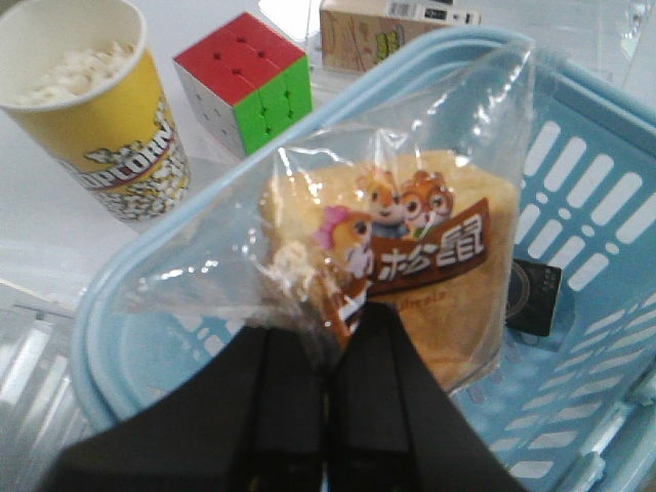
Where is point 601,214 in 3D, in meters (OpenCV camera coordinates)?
(0.180, -0.006, 0.334)

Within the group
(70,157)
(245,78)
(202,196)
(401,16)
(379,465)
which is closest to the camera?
(379,465)

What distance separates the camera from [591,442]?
0.214 m

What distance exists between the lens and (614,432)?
0.697 ft

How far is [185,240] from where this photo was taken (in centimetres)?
25.4

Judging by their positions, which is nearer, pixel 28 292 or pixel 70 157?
pixel 70 157

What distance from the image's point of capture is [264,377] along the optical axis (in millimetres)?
89

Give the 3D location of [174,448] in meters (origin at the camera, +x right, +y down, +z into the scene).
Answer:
(-0.020, 0.030, 0.067)

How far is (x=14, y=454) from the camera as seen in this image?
384mm

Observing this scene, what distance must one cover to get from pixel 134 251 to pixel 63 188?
30.9cm

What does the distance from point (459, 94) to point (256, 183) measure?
0.139 metres

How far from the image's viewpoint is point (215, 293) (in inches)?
6.05

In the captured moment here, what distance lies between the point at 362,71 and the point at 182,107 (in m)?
0.196

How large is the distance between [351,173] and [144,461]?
3.22 inches

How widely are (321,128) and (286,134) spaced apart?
0.79 inches

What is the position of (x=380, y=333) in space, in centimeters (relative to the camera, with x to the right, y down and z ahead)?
(1.0, 2.2, 10.1)

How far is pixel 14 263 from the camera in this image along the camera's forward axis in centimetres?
46.4

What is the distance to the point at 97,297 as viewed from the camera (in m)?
0.238

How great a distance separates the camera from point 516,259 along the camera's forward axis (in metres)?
0.393

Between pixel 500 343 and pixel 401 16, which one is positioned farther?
pixel 401 16

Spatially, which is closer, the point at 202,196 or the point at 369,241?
the point at 369,241

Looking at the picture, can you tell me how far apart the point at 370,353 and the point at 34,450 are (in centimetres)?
40.1

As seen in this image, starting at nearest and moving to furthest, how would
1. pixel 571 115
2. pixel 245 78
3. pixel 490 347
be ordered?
pixel 490 347 < pixel 571 115 < pixel 245 78
